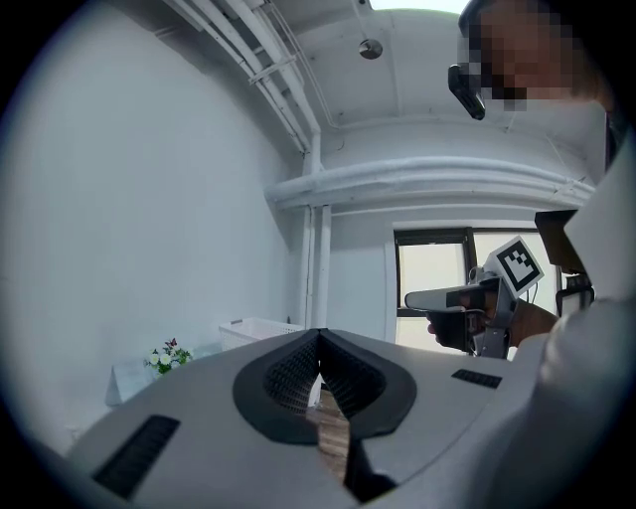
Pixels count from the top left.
The z-distance from the camera to the basket at 257,331 is 32 inches.
The actual distance between the point at 334,260 and the basket at 257,331 is close to 40 inches.
The point at 334,260 sits deeper in the scene than the point at 204,323, by 31 inches.
The distance from the camera to the point at 253,129 comes out to 46 inches.
The picture puts the point at 354,250 at a depth of 60 inches.
The depth of the point at 222,275 is 38 inches.
Measured from the camera, the closer of the point at 209,219 and the point at 415,146 is the point at 209,219.
Taking depth into account, the point at 354,250 and the point at 209,219 are 51 inches apart.
